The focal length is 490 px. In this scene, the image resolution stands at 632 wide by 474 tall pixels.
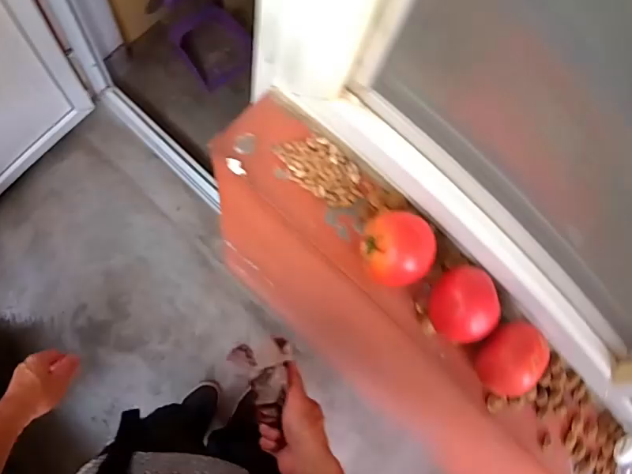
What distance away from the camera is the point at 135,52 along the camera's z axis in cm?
154.8

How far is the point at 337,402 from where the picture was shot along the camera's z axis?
148.6 cm

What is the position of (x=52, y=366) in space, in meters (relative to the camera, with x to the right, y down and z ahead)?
(-0.345, 0.186, 0.572)

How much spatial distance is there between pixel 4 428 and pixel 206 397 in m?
0.98

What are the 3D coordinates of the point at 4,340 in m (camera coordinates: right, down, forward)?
(-0.981, 0.367, 1.314)

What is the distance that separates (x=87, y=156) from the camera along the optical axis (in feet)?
4.85

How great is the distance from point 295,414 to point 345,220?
0.24 m

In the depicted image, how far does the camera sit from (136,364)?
4.551 ft

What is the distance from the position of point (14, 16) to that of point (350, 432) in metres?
1.54

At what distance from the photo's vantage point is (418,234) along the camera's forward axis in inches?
17.66

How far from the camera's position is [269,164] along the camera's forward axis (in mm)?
499

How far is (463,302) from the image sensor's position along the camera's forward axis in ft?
1.46

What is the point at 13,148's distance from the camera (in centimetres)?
125.5

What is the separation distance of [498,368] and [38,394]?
521 mm

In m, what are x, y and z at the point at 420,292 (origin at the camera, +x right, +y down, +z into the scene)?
(0.111, 0.059, 0.501)

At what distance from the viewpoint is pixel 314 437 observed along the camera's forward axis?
529 millimetres
